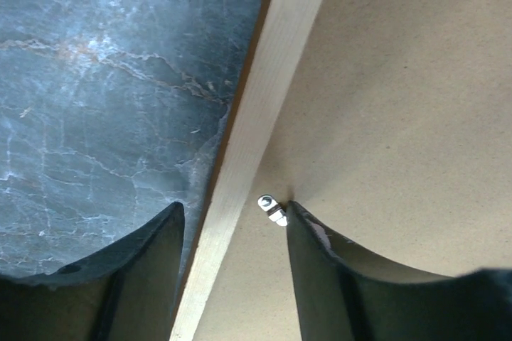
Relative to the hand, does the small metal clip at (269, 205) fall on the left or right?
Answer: It's right for the small metal clip at (269, 205).
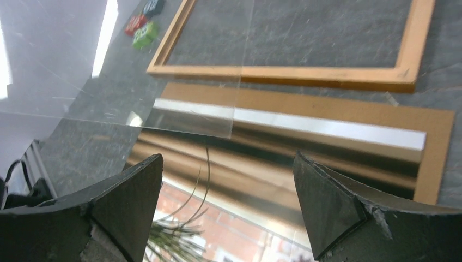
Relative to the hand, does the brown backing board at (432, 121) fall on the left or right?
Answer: It's right for the brown backing board at (432, 121).
